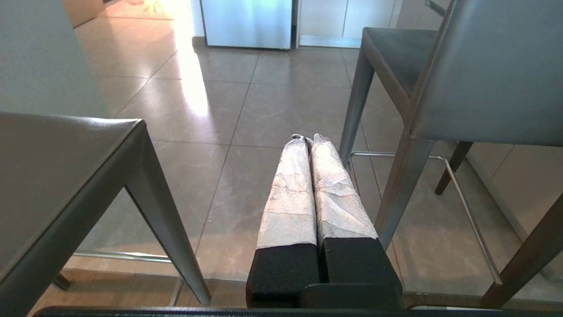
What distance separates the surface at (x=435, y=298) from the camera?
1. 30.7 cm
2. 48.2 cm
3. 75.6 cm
3
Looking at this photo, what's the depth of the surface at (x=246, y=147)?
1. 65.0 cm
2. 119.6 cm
2
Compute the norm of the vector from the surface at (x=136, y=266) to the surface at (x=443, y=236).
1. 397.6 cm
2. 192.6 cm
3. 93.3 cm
3
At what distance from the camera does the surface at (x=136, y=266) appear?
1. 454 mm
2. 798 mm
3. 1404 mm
2
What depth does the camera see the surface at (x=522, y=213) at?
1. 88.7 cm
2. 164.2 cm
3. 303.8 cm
1
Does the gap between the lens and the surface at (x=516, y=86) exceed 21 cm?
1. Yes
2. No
1
